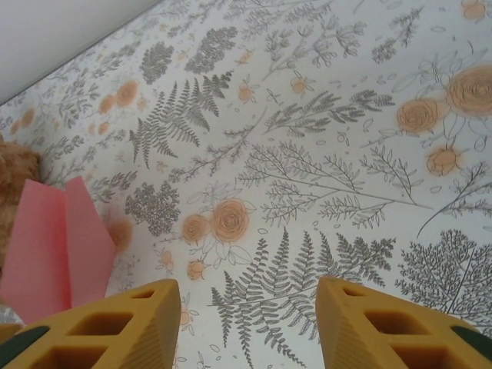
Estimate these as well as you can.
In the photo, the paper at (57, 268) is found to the left of the gripper.
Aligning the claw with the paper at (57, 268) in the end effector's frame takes 186 mm left and 132 mm down.
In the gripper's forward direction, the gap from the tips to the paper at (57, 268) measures 158 mm.
